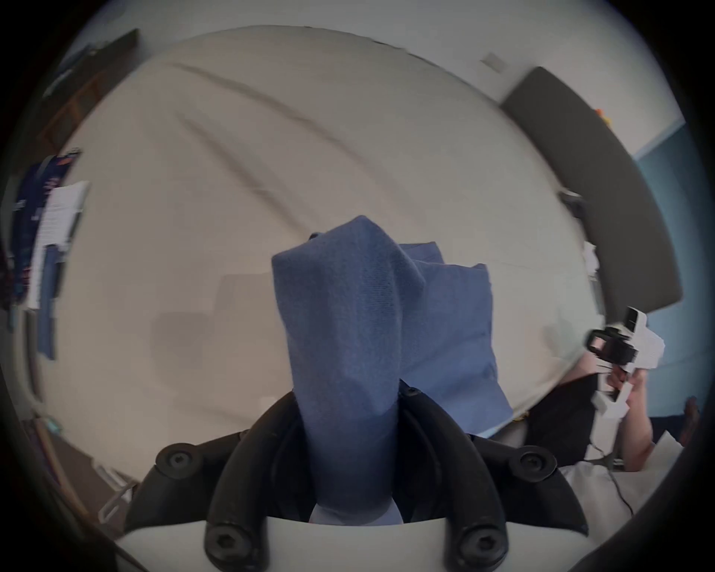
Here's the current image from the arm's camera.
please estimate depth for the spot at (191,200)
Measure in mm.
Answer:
160
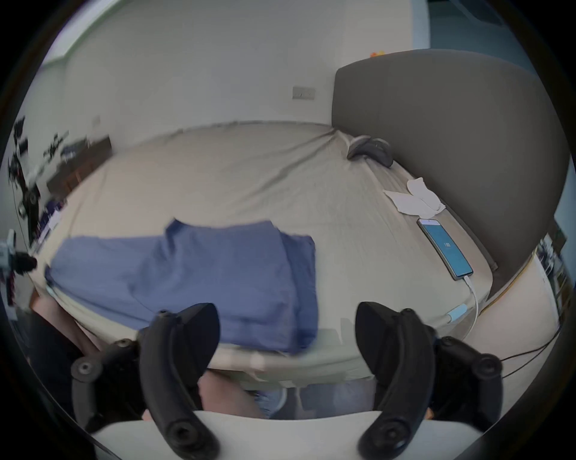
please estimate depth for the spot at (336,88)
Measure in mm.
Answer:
935
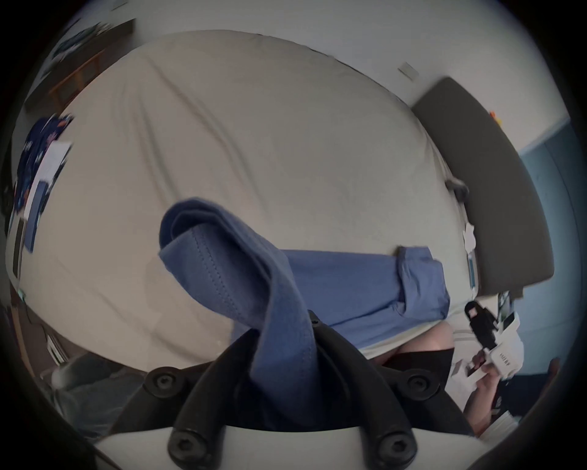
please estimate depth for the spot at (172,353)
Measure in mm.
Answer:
154
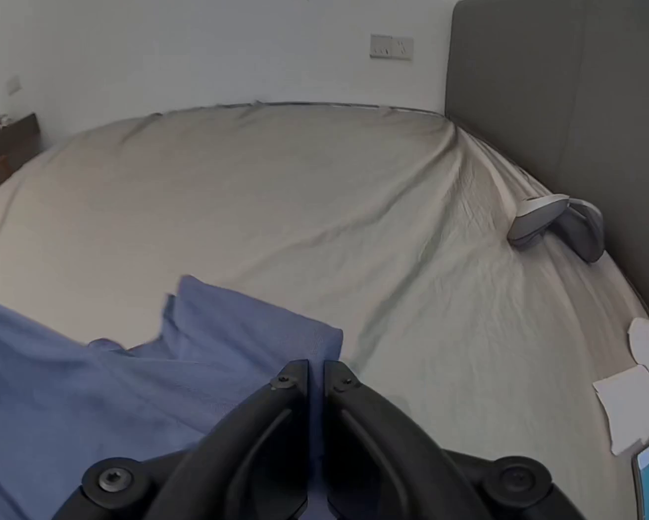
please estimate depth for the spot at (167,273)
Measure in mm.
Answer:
310
